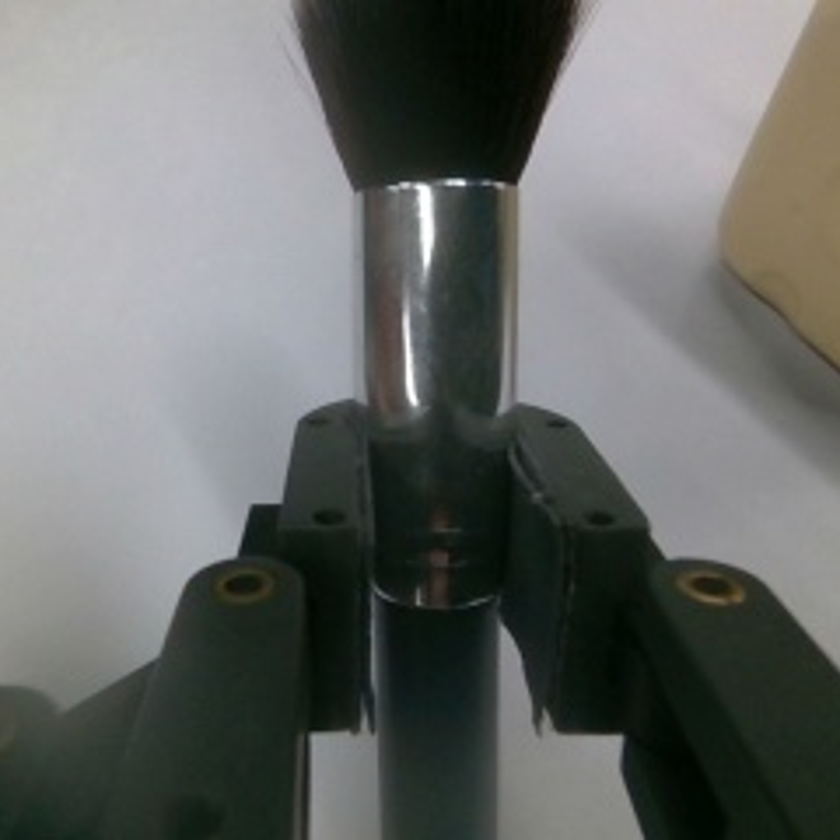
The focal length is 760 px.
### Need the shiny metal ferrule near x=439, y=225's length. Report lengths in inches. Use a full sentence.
Taking its longest dimension, the shiny metal ferrule near x=439, y=225 measures about 1.7 in.

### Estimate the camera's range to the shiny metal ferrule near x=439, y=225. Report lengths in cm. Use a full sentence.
The z-distance from the camera to the shiny metal ferrule near x=439, y=225 is 7.3 cm.

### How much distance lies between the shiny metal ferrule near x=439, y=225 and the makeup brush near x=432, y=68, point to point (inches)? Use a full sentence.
The segment joining the shiny metal ferrule near x=439, y=225 and the makeup brush near x=432, y=68 has a length of 0.5 in.

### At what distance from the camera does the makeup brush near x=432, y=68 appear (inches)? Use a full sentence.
In camera coordinates, the makeup brush near x=432, y=68 has a depth of 2.7 in.

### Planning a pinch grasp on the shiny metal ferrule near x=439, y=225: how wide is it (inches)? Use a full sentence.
To fit around the shiny metal ferrule near x=439, y=225, the fingers should spread 0.6 in.

